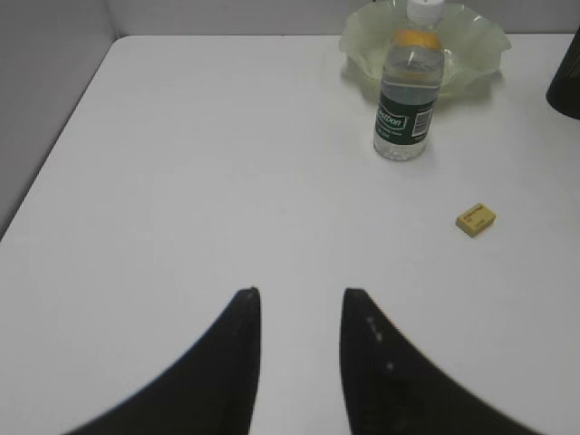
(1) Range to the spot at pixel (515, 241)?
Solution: The spot at pixel (515, 241) sits about 42.3cm away.
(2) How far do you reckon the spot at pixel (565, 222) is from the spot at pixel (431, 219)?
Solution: ~12.7cm
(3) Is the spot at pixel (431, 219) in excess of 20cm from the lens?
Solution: Yes.
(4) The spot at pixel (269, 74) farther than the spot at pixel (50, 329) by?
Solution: It's 25.0cm farther away.
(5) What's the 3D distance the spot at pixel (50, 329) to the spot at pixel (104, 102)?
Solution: Estimated: 31.7cm.
